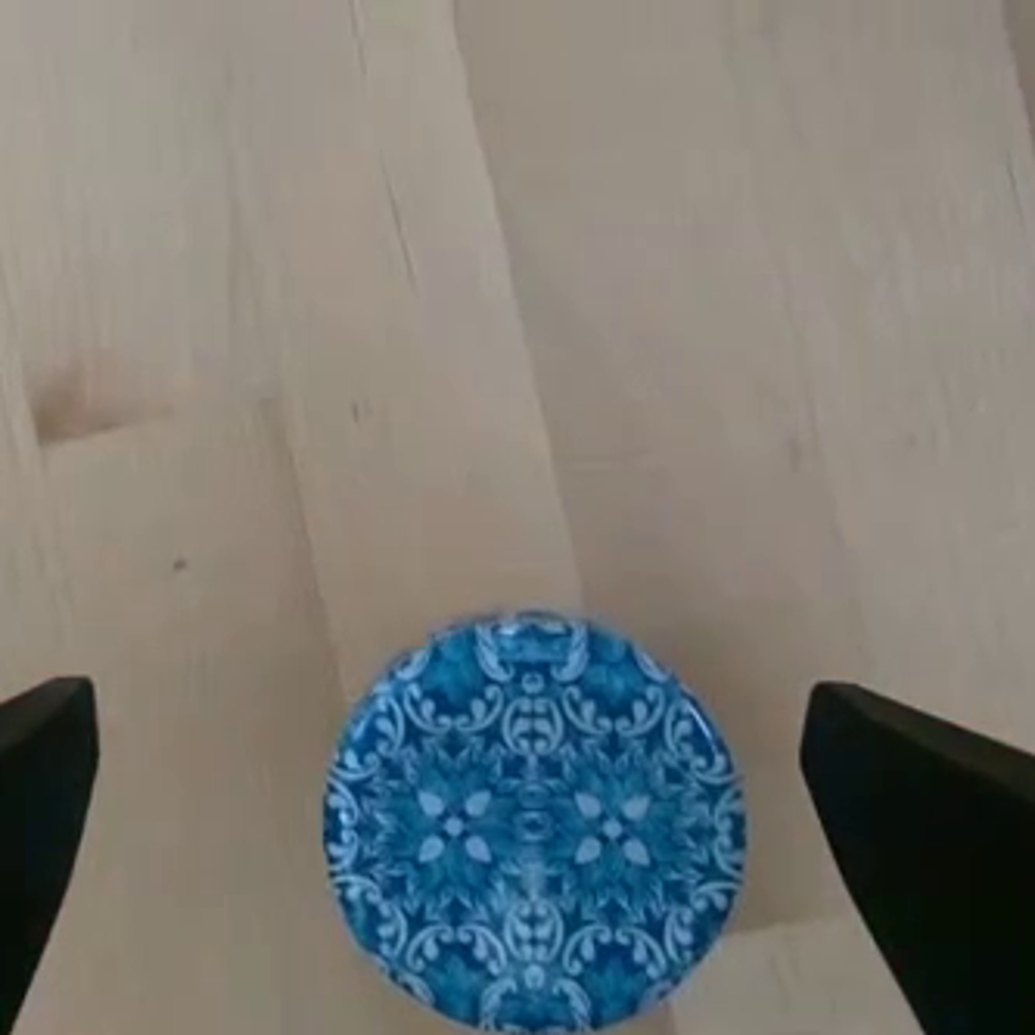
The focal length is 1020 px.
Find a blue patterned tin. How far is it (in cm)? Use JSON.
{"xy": [536, 815], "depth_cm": 14.5}
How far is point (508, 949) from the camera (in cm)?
14.3
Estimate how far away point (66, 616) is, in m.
0.19
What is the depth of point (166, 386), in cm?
19.0
